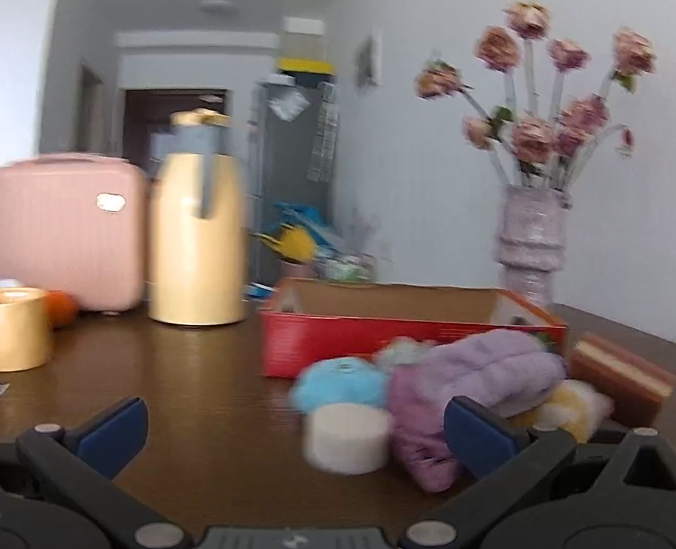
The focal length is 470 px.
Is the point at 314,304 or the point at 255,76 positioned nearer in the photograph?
the point at 314,304

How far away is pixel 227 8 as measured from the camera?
3552mm

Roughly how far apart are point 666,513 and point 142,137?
16.635ft

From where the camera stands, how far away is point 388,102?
2.18 m

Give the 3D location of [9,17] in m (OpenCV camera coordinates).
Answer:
(-2.058, -1.689, 2.090)

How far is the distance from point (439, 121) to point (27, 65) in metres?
2.45

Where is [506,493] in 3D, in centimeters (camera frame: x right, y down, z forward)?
(3.0, 3.7, 7.0)

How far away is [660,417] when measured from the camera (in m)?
0.38

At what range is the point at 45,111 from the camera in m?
2.41

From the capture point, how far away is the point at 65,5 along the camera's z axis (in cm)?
238.1

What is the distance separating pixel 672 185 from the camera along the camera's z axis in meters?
0.67

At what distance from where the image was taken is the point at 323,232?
271.3 cm

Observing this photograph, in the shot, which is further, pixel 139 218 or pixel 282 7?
pixel 282 7

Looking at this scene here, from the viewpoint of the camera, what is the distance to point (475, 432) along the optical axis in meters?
0.12

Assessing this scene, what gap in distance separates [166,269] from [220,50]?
14.608 ft

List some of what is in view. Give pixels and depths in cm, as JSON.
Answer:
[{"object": "cream thermos jug", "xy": [197, 229], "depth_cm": 61.4}, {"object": "light blue plush", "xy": [340, 381], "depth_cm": 38.0}, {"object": "lilac fluffy cloth", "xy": [487, 366], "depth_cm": 28.3}, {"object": "white round sponge", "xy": [347, 439], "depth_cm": 29.7}, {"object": "pink case", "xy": [57, 229], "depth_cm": 59.4}, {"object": "open red cardboard box", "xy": [300, 348], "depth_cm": 45.7}]

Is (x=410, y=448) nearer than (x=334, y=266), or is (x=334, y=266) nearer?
(x=410, y=448)

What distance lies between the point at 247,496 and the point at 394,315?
444 mm
